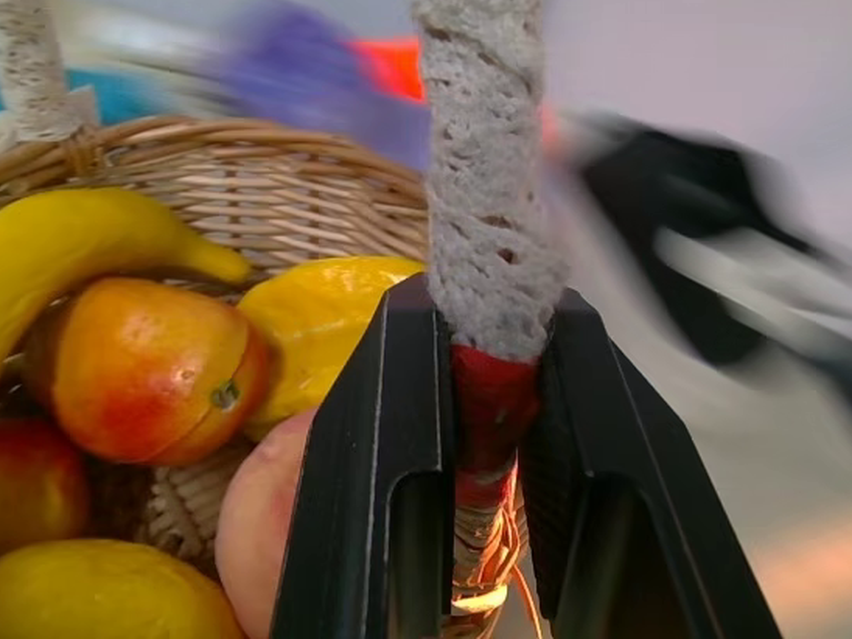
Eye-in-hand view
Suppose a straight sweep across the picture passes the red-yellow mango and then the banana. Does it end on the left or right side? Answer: left
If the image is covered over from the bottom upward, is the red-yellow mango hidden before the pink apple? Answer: no
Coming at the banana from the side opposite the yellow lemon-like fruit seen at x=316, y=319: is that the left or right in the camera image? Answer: left
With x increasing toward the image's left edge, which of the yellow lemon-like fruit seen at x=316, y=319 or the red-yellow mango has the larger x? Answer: the red-yellow mango
